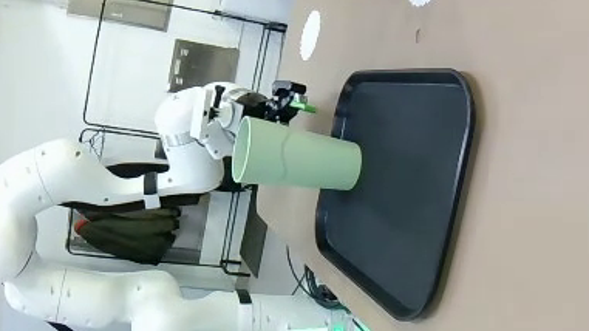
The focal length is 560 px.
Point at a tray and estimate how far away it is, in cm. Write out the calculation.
Position in the image: (385, 231)
Opposite edges: (371, 296), (415, 70)
Span in the image = sqrt((415 - 371)^2 + (296 - 70)^2) = 230 px
True span: about 26.6 cm
Distance = focal length * true span / span in the image = 560 * 26.6 / 230 = 64.8 cm
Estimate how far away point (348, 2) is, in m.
0.84
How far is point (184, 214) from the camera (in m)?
4.57
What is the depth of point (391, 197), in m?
0.65
